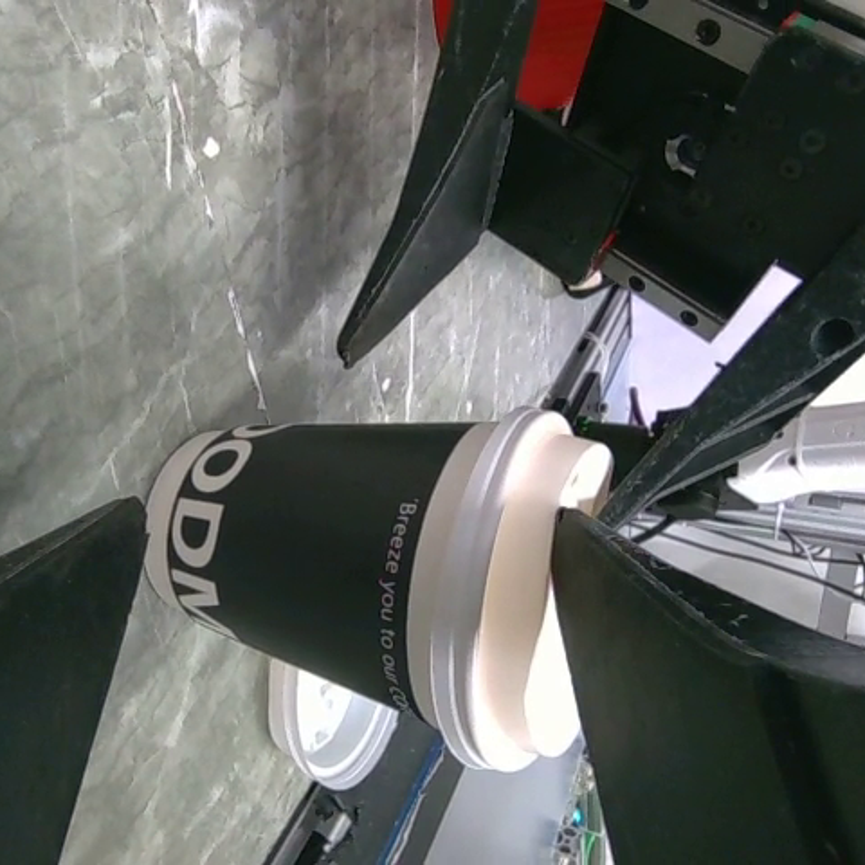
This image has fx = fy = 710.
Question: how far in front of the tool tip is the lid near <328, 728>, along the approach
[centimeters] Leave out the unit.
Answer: 1.3

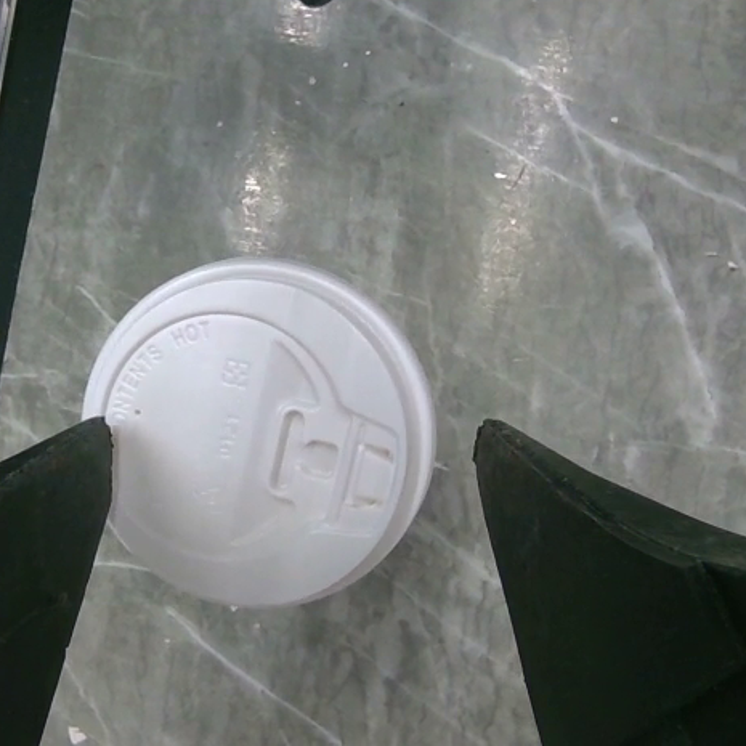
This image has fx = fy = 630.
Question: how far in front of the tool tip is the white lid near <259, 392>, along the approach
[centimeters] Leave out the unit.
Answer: 0.8

